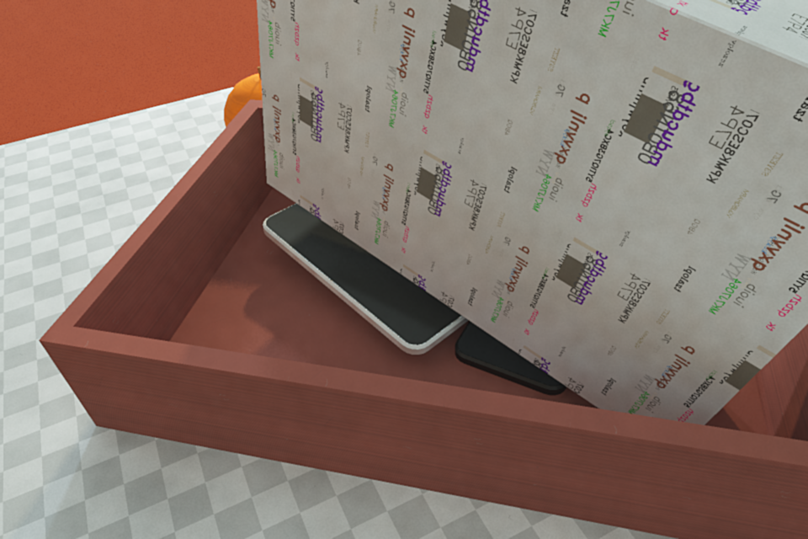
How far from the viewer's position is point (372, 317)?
1.252ft

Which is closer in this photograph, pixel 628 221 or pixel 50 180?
pixel 628 221

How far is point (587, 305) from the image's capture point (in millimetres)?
300

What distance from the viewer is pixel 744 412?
1.122ft

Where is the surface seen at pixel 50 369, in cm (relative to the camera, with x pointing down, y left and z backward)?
(6.4, 22.6, -39.7)

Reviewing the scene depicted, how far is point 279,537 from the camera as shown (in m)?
0.307

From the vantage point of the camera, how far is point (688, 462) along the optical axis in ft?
0.838

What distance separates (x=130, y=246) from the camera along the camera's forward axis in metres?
0.365

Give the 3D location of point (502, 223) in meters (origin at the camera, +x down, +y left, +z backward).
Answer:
(-0.023, -0.048, -0.306)

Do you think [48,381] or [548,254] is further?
[48,381]

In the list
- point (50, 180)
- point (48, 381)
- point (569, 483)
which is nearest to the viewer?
point (569, 483)

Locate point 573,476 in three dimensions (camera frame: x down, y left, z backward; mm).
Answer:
(94, -77, -281)

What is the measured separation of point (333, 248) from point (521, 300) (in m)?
0.149

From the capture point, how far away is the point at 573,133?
0.253 meters

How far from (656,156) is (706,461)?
125 millimetres

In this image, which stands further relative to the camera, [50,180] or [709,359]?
[50,180]

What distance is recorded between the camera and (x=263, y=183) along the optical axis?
0.512 meters

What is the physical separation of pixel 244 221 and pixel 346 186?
0.492 ft

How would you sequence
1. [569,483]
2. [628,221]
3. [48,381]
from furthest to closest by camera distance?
[48,381], [569,483], [628,221]

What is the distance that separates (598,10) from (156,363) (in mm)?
246

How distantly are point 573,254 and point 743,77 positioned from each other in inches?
4.22

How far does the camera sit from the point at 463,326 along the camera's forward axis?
0.401m

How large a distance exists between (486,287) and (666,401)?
106 mm
